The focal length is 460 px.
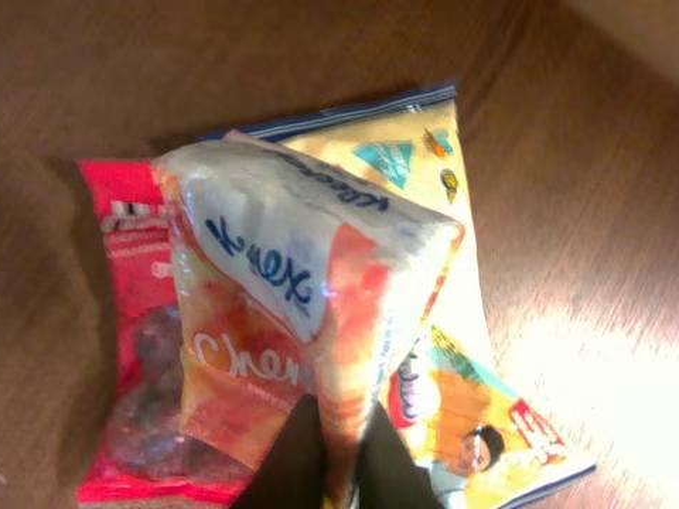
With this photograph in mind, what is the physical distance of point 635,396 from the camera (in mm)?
278

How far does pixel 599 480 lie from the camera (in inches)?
10.62

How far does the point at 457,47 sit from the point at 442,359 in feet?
0.595

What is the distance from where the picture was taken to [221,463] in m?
0.182

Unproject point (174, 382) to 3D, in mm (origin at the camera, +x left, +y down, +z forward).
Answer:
(69, 54, 192)

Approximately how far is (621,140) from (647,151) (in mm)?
19

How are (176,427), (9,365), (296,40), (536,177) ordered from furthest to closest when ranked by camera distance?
(536,177) > (296,40) > (9,365) > (176,427)

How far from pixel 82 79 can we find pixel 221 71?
2.74 inches

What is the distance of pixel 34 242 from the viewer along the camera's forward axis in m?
0.223

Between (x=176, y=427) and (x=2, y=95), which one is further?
(x=2, y=95)

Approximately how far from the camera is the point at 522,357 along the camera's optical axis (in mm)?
265

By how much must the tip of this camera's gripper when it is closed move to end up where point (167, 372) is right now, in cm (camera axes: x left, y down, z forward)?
(7.2, 1.6, 9.9)

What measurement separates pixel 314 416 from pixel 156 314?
0.438 ft

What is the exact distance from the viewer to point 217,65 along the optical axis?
244 mm

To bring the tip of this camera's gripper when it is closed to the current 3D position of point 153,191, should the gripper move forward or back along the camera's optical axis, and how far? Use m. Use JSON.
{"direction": "forward", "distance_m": 0.099}

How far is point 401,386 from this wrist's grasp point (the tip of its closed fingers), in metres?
0.106

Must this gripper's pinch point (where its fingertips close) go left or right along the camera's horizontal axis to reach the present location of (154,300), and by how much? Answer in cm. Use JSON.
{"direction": "left", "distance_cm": 7.7}

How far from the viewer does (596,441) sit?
0.271 m

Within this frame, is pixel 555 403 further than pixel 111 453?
Yes

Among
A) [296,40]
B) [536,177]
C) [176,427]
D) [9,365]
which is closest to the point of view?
[176,427]

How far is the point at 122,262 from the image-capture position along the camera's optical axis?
0.627 ft

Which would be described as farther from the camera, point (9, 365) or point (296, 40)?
point (296, 40)

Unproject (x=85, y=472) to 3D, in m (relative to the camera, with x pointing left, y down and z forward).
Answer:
(0.123, 0.106, 0.221)

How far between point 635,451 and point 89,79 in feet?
1.226

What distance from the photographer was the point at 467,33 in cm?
27.2

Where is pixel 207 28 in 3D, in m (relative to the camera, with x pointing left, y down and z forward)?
(0.071, -0.121, 0.244)

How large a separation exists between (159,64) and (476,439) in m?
0.240
